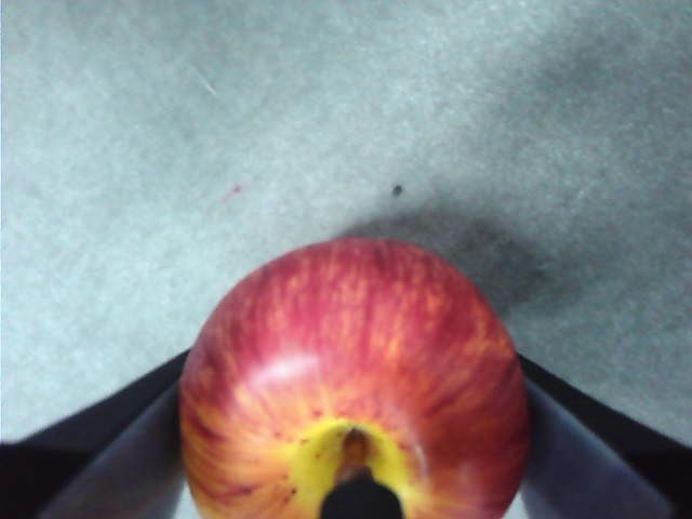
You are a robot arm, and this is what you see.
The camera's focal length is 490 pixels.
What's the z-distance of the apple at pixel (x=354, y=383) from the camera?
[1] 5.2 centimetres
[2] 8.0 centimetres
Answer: [2]
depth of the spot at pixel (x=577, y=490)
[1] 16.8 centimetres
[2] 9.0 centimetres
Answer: [2]
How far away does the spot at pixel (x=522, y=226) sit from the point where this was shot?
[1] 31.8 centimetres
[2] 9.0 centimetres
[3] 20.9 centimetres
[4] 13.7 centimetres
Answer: [4]
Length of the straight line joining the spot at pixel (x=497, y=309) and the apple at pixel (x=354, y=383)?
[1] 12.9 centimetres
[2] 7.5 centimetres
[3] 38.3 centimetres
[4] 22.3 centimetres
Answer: [2]
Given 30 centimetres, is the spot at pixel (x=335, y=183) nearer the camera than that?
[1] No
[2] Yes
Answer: [2]
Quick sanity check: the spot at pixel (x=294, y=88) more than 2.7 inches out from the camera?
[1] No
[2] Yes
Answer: [2]
